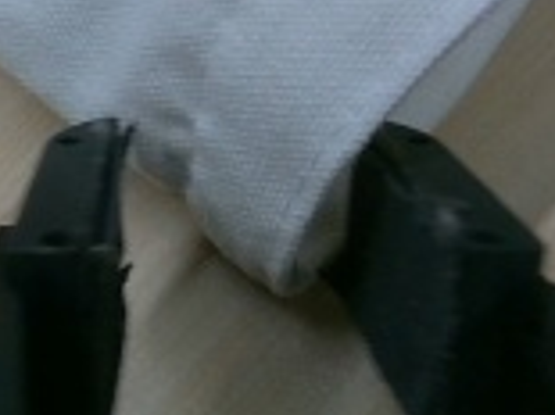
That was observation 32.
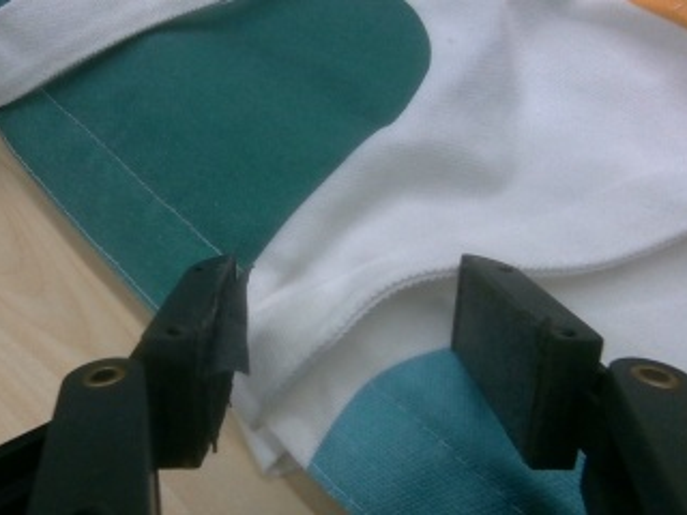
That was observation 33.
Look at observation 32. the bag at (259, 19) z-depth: 10 cm
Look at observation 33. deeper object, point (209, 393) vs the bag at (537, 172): the bag at (537, 172)
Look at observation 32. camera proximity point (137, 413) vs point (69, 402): point (69, 402)
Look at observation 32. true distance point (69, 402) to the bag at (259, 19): 5 cm
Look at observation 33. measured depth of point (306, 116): 17 cm
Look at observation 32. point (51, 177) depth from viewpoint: 8 cm
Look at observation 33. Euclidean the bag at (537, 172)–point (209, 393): 14 cm
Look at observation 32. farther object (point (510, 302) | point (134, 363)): point (134, 363)
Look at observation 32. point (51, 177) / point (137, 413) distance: 5 cm
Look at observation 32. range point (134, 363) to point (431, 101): 6 cm
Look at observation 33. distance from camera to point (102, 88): 19 cm
